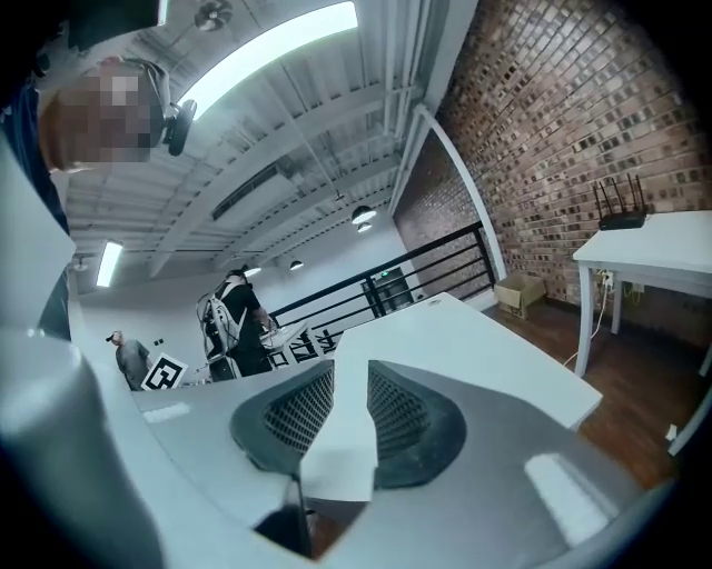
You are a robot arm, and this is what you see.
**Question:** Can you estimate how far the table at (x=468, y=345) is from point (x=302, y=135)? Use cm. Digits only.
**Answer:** 217

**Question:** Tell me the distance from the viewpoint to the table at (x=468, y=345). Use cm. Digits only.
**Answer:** 39

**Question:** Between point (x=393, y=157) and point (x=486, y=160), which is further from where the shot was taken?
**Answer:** point (x=393, y=157)

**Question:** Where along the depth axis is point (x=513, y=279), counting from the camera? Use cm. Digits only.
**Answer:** 135

